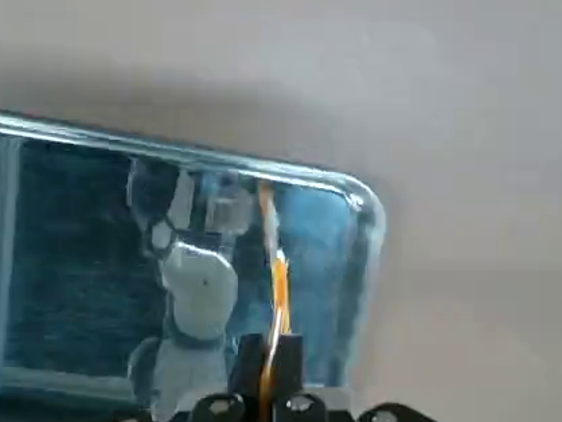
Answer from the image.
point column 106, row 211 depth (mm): 307
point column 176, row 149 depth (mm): 295
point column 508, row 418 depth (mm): 349
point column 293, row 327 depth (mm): 326
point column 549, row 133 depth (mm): 308
